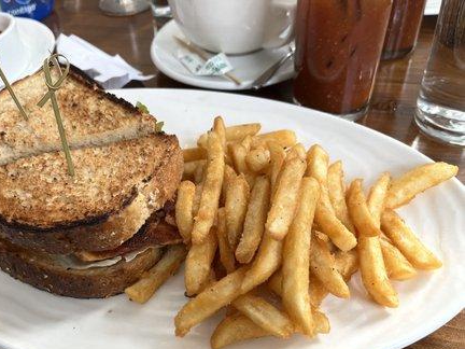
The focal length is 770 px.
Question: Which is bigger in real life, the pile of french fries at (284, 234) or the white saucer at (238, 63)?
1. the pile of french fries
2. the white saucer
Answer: 1. the pile of french fries

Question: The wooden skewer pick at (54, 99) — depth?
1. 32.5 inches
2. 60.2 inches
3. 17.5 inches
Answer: 3. 17.5 inches

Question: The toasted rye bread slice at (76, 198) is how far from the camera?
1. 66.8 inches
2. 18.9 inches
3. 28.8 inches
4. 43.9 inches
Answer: 2. 18.9 inches

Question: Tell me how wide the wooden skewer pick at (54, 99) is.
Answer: 0.4 inches.

